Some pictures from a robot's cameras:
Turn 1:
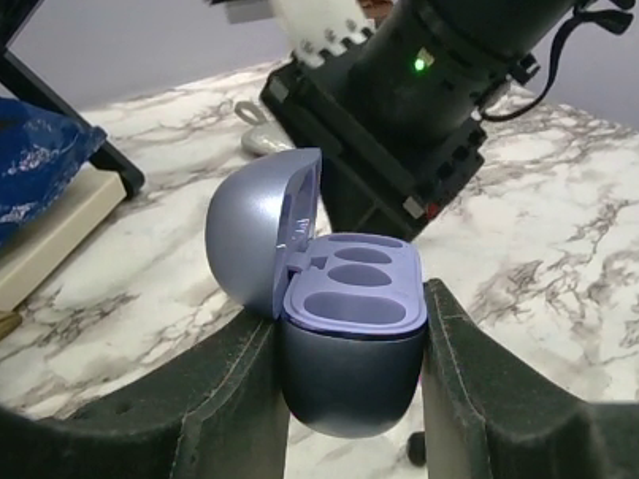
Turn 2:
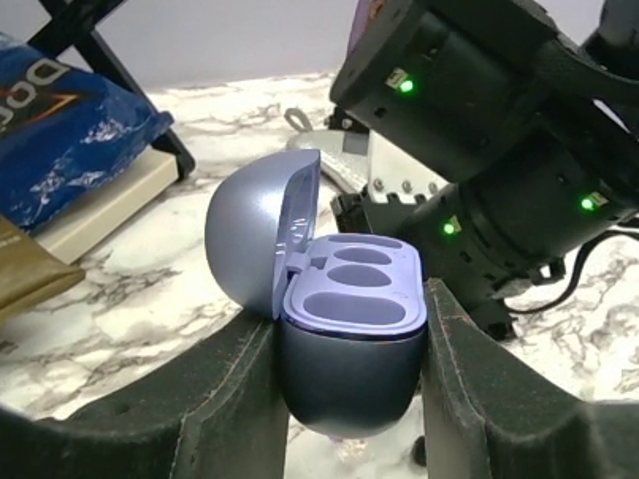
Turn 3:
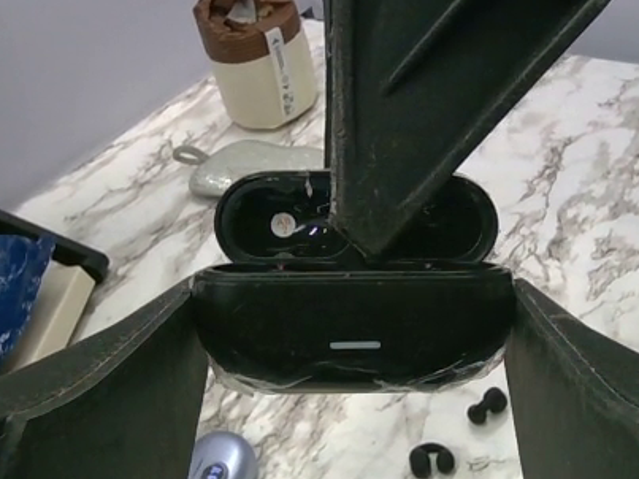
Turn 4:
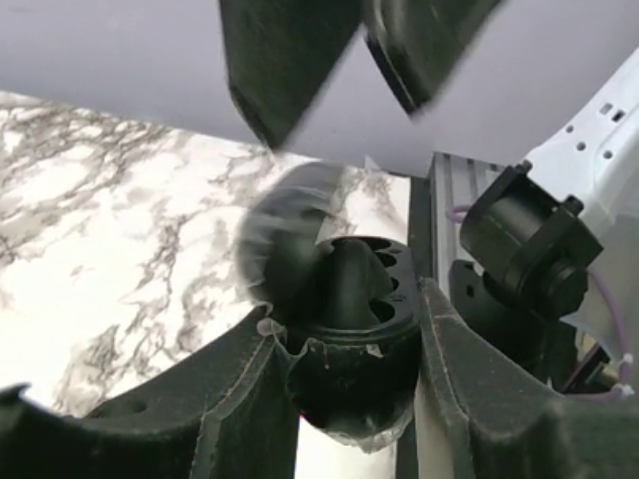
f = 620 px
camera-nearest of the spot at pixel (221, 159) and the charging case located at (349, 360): charging case located at (349, 360)
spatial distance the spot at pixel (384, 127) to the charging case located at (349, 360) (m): 0.642
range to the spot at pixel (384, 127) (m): 0.719
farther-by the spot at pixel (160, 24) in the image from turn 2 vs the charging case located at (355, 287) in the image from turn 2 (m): 0.614
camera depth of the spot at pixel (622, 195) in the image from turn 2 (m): 0.218
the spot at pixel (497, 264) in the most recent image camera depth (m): 0.409
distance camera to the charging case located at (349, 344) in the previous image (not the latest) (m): 0.124
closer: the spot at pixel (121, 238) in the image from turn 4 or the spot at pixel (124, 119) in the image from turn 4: spot at pixel (121, 238) in the image from turn 4
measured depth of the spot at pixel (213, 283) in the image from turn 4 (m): 0.508
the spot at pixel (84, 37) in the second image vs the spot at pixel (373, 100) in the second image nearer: spot at pixel (373, 100) in the second image
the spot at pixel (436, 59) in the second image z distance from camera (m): 0.203
